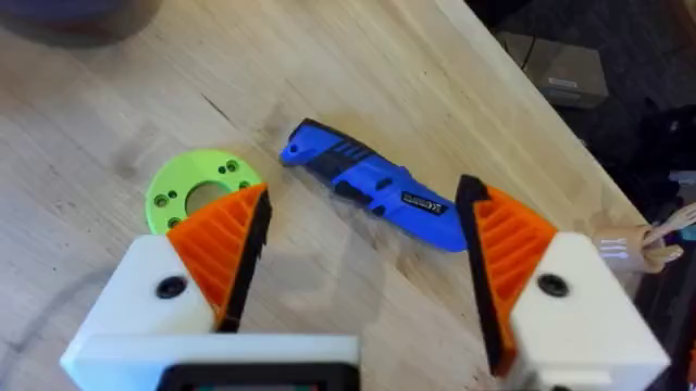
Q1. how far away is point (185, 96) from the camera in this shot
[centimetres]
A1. 32.8

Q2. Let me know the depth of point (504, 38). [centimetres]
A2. 156.0

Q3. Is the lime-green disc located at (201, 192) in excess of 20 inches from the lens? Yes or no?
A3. no

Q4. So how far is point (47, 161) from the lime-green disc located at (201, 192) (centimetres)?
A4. 10.3

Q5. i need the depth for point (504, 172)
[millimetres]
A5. 475

